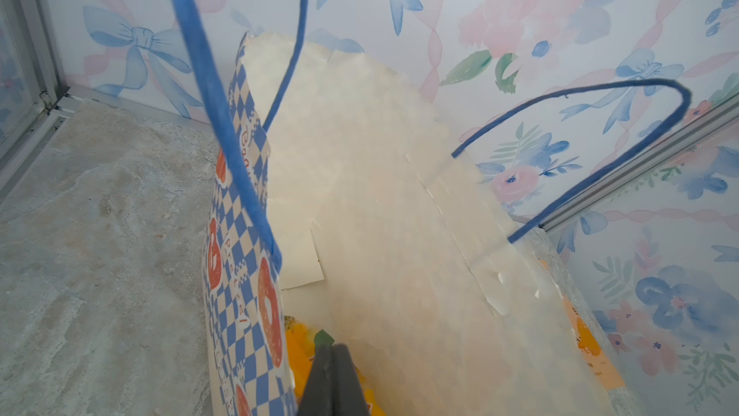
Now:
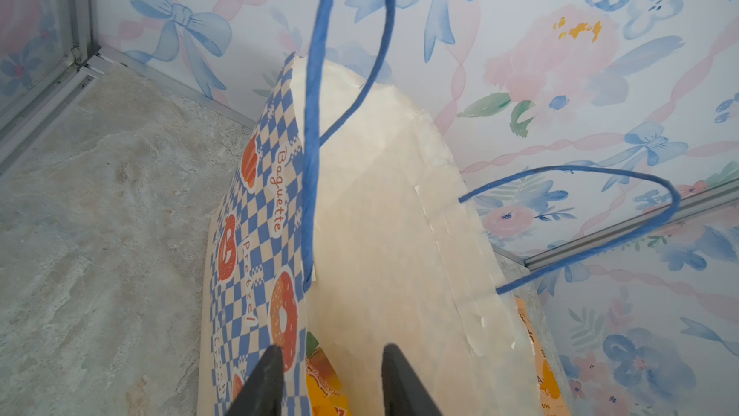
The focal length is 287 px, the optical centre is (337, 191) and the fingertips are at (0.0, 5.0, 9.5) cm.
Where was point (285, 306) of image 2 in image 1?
[267, 294]
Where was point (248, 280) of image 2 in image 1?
[234, 280]
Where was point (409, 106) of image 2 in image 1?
[383, 71]
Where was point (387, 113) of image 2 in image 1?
[362, 84]
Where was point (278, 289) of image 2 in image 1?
[260, 279]
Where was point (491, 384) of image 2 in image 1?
[521, 342]
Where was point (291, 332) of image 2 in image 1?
[276, 320]
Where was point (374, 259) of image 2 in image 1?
[378, 241]
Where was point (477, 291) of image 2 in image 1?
[488, 245]
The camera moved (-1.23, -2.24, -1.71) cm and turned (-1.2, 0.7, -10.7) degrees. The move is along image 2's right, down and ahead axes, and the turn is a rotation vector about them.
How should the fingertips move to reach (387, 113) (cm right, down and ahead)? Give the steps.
In image 1: (362, 84)
Lens distortion: small
Without the rotation = (362, 84) rotated by (1.2, -0.7, 10.7) degrees = (379, 84)
Disparity in y = 84 - 113 = -29 px
Pixels from centre = 84 - 191 = -107 px
Depth = (focal length * move down - pixels from centre * move ahead) / disparity = (287 * (-2.24) - (-107) * (-1.71)) / (-29) = (-642.88 - 182.97) / (-29) = -825.85 / (-29) = 28.5 cm
Right of the camera ~ 5.0 cm
Down from the camera ~ -7.3 cm
Offset = (right, down, depth) - fingertips = (5.0, -7.3, 28.5) - (0.0, 5.0, 9.5) = (5.0, -12.3, 19.0) cm
Is that point where the fingertips would close? no
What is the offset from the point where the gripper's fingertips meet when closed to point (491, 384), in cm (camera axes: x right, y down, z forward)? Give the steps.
In image 1: (521, 342)
Lens distortion: small, but non-square pixels can throw off triangulation
Depth ~ 21.2 cm
Right of the camera ~ 11.5 cm
Down from the camera ~ 13.3 cm
Offset = (right, down, depth) - fingertips = (11.5, 13.3, 21.2) - (0.0, 5.0, 9.5) = (11.5, 8.3, 11.7) cm
Is that point where the fingertips would close? no
